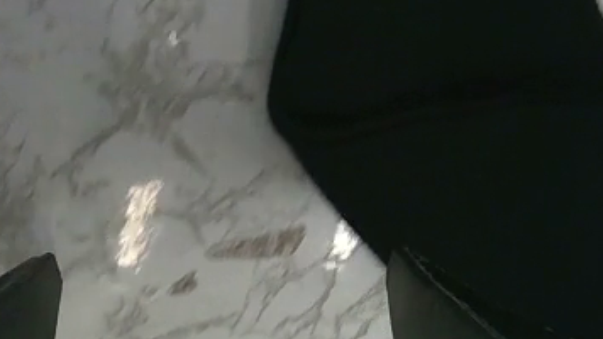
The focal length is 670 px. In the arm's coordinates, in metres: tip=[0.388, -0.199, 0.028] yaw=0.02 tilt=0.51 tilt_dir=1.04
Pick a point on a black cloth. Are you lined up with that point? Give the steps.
Black cloth: at (458, 97)
Spot straight below the gripper: (201, 237)
Error right in the picture ≈ 0.064 m
Error up in the picture ≈ 0.032 m
Picture right, in the arm's axes = (cos(yaw), sin(yaw)) = (cos(0.02), sin(0.02)) = (1.000, 0.020)
Picture up, in the arm's axes = (-sin(yaw), cos(yaw)) = (-0.020, 1.000)
Move = error right × picture right + error up × picture up = 0.064 × (1.000, 0.020) + 0.032 × (-0.020, 1.000) = (0.063, 0.033) m
Goal = tip + move = (0.388, -0.199) + (0.063, 0.033) = (0.451, -0.166) m
Distance to move = √(0.063² + 0.033²) = 0.071 m
Lined up (within 0.02 m)? 0.071 ≥ 0.02, so no
